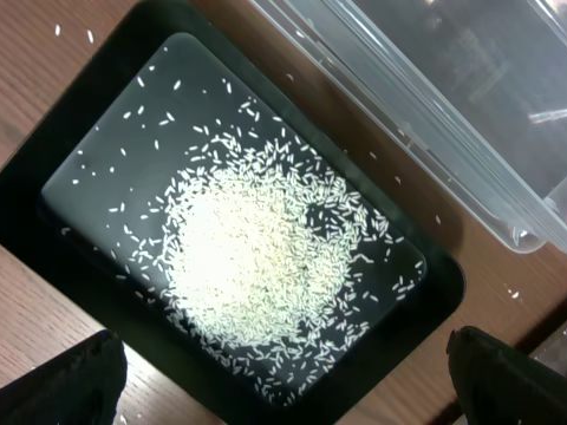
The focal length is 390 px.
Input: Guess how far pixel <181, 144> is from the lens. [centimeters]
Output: Roughly 26.5 cm.
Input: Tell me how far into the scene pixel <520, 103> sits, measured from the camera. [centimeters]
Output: Roughly 26.3 cm.
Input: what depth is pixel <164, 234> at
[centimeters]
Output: Roughly 27.7 cm.
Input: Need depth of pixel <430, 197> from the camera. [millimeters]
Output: Roughly 278 mm.
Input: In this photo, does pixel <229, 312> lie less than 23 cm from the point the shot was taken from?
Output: Nope.
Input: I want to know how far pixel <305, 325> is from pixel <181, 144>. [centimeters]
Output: Roughly 16.1 cm.
